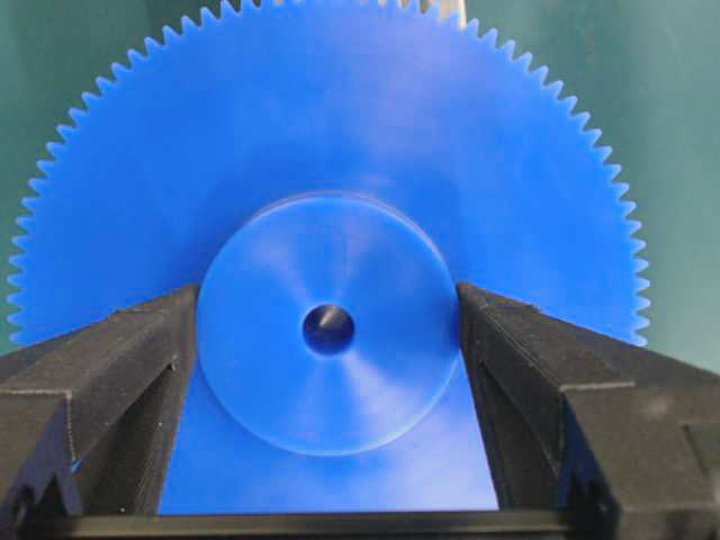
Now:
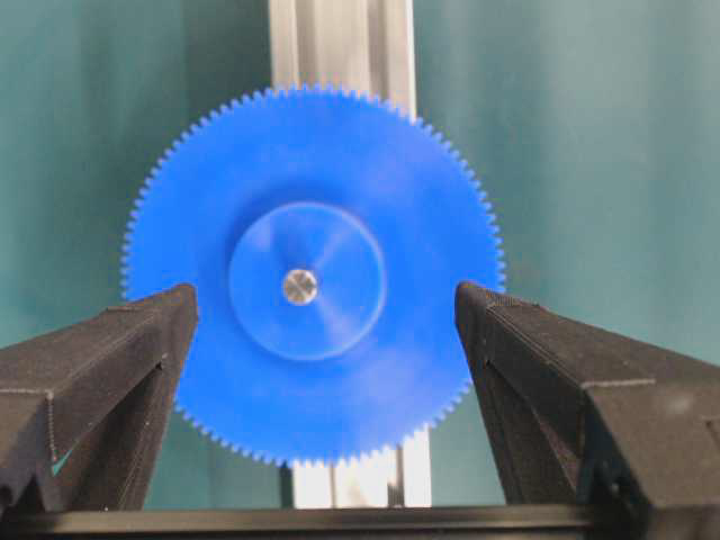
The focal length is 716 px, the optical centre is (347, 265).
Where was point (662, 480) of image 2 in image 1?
on the gripper
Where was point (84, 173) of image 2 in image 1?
[36, 133]
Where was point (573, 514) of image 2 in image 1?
on the gripper
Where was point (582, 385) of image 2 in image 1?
on the gripper
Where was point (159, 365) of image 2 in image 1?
on the gripper
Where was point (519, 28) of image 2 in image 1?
out of view
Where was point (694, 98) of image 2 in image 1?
out of view
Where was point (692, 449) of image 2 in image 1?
on the gripper
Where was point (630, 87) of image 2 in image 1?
out of view
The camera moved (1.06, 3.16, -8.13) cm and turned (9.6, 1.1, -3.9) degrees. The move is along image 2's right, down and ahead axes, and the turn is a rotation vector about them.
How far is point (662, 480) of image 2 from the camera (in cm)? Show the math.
Match in image 1: it moves with the camera, so can't triangulate
Estimated depth ≈ 8.5 cm
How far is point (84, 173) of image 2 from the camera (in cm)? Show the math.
Match in image 1: (36, 133)
Lens distortion: small
Without the rotation = (36, 133) rotated by (-9.6, -1.1, 3.9) degrees = (31, 233)
Shift in y = 233 − 173 = 60 px
Pixels from centre = 233 − 265 = -32 px
Depth = (focal length × move down − pixels from centre × move ahead) / shift = (716 × 3.16 − (-32) × (-8.13)) / 60 = (2262.56 − 260.16) / 60 = 2002.4 / 60 = 33.4 cm
